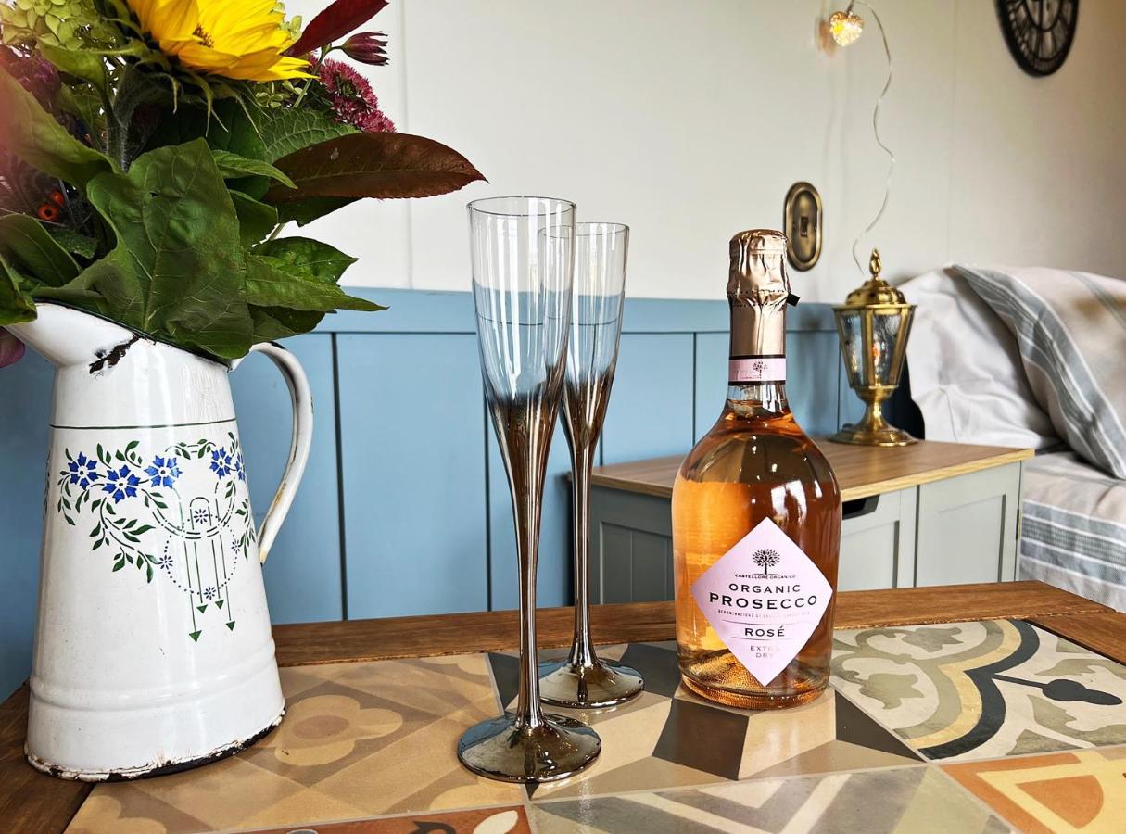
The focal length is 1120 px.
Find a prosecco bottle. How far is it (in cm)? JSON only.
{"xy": [757, 517], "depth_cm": 64.7}
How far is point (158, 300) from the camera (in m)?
0.58
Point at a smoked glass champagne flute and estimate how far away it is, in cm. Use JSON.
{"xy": [525, 440], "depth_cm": 57.8}
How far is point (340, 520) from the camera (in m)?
1.13
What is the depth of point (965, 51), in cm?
185.1
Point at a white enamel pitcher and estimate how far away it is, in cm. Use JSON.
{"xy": [150, 557], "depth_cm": 58.9}
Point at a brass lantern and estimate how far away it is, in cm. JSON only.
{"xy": [873, 355], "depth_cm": 152.0}
